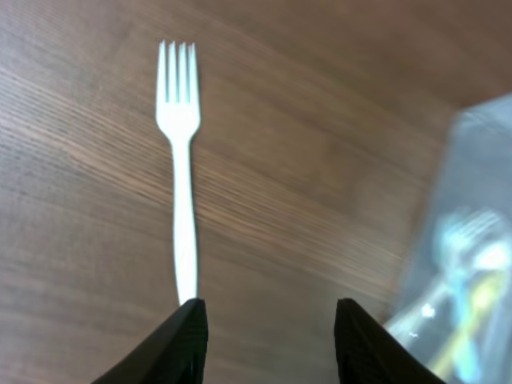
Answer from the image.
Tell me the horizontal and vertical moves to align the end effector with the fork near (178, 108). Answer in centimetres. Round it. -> left 7 centimeters, up 2 centimeters
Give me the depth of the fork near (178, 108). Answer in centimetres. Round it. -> 24 centimeters
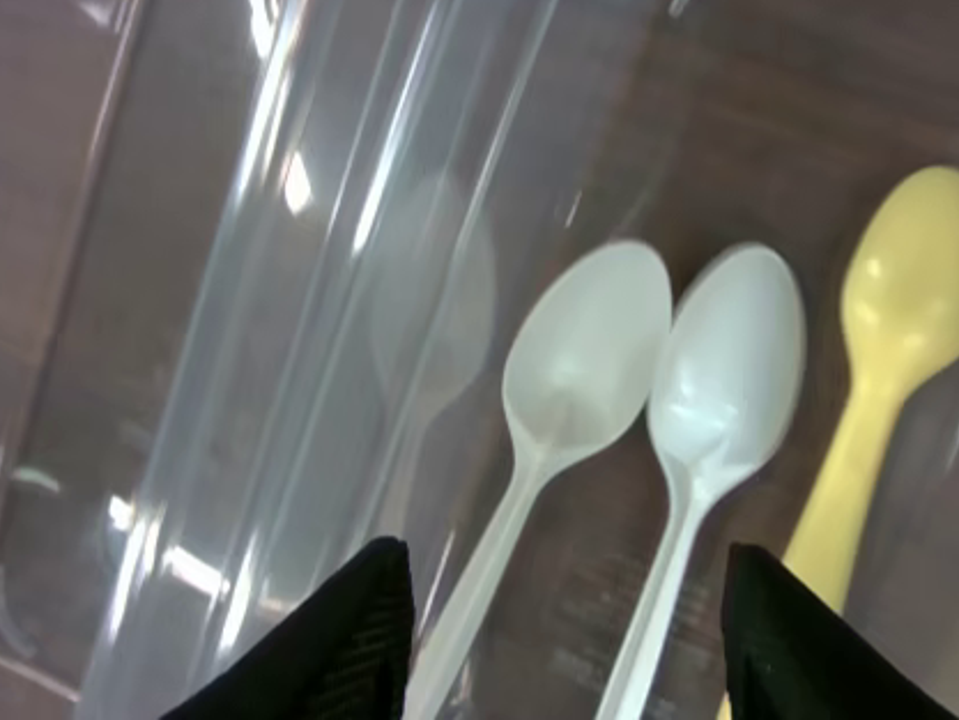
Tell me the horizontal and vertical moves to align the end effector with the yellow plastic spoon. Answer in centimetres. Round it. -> right 8 centimeters, up 0 centimeters
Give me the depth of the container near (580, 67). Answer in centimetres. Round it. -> 20 centimeters
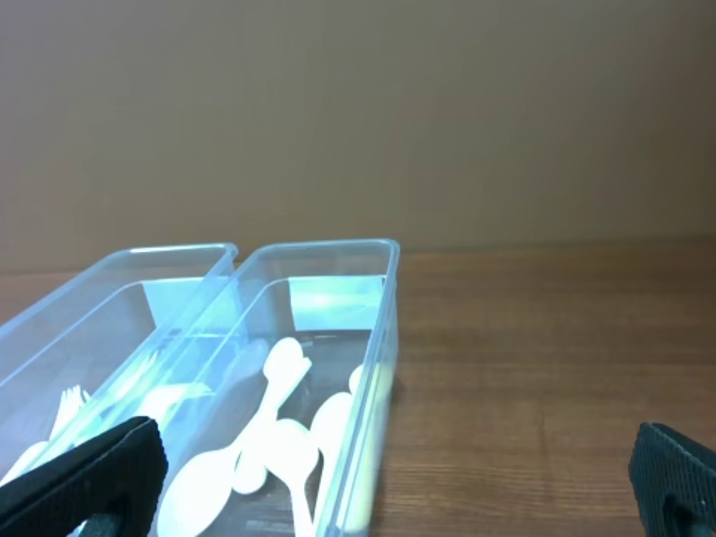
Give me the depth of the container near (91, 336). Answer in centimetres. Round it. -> 42 centimeters
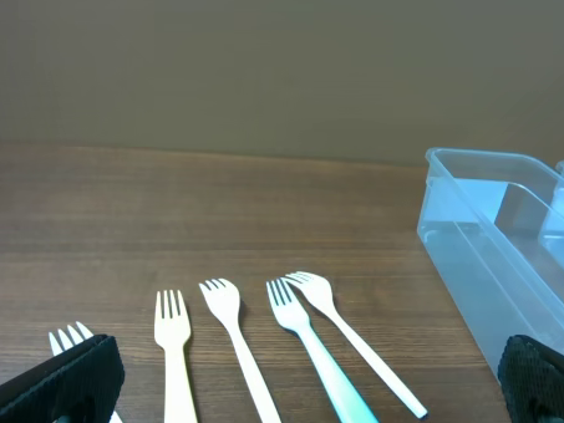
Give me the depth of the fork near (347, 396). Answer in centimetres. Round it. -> 27 centimeters
